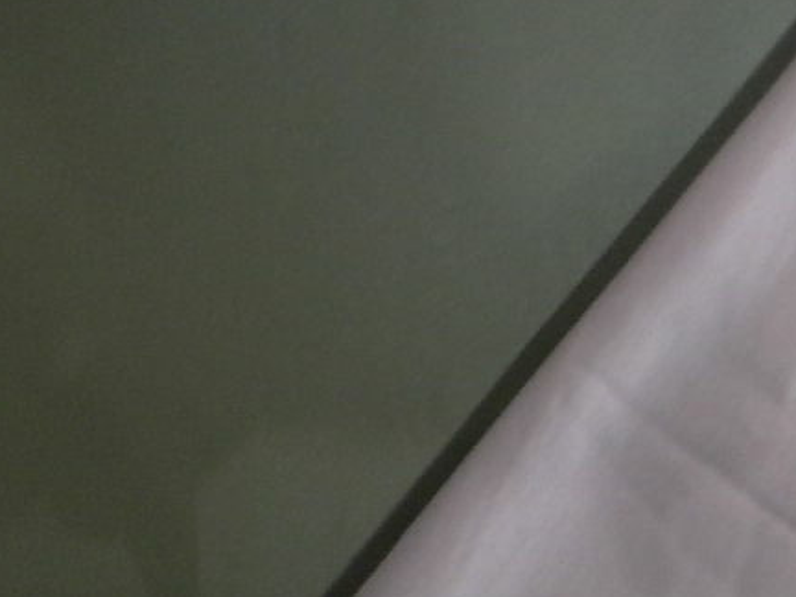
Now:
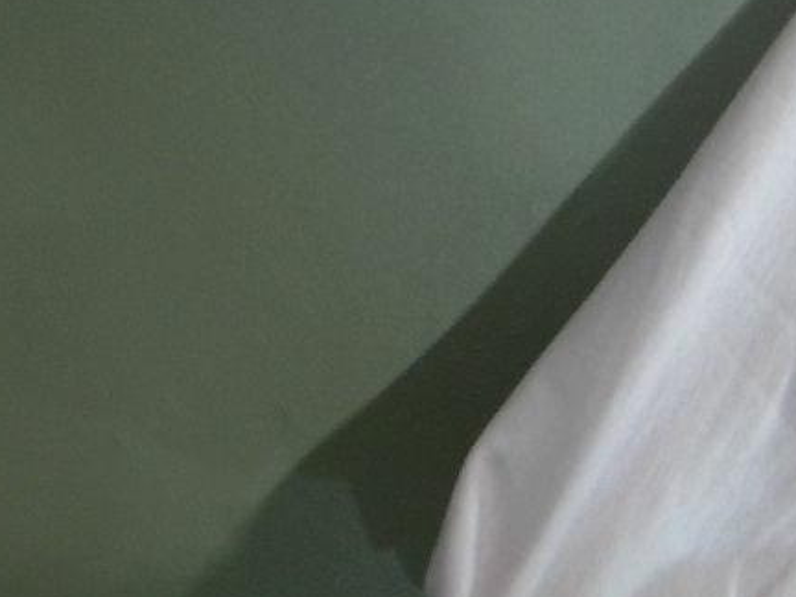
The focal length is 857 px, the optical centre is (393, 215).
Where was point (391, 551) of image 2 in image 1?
out of view
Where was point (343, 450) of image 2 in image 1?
out of view
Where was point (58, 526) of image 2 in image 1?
out of view
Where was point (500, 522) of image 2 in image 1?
out of view
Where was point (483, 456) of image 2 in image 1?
out of view
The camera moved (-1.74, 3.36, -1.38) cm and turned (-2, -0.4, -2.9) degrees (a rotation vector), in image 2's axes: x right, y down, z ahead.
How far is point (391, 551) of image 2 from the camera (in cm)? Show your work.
Match in image 1: out of view, so can't triangulate
Depth by eye ≈ 18.4 cm
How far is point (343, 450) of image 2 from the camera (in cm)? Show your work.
Match in image 1: out of view, so can't triangulate
Depth by eye ≈ 18.4 cm
